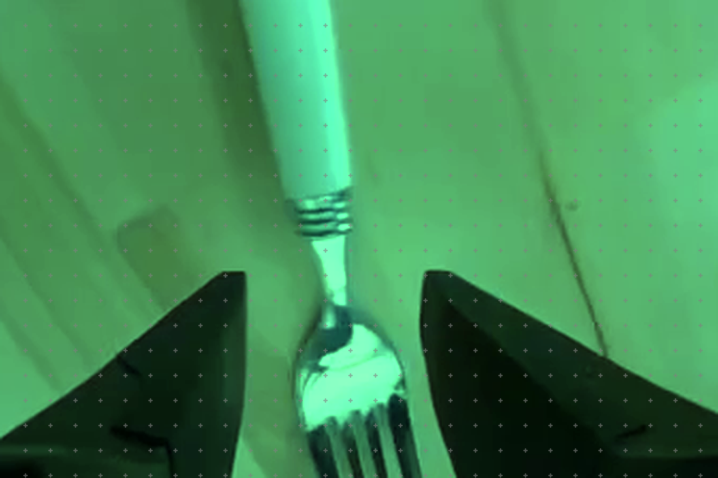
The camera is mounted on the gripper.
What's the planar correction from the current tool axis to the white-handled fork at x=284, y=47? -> 11 mm left and 36 mm up.
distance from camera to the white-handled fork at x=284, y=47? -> Approx. 122 mm.
